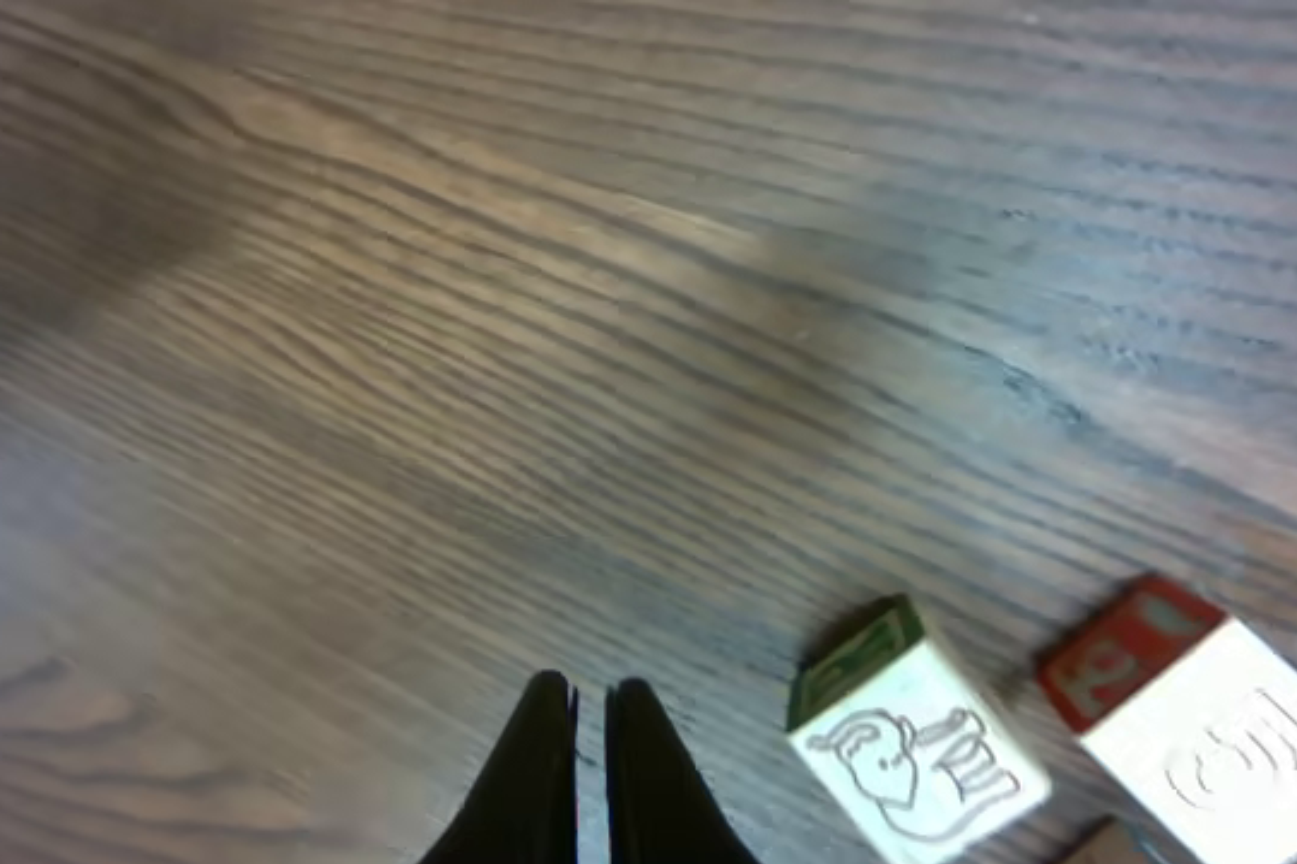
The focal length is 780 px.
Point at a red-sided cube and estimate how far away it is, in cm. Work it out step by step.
Position in the image: (1209, 720)
Opposite edges: (1140, 800), (1281, 659)
Apparent size = √((1281 - 1140)² + (800 - 659)²) = 199 px
Real size ≈ 2.9 cm
Distance = focal length · real size / apparent size = 780 · 2.9 / 199 = 11.4 cm
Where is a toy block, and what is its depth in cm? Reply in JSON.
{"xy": [968, 771], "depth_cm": 12.3}
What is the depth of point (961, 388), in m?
0.15
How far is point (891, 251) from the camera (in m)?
0.15
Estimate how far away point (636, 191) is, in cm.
16.3
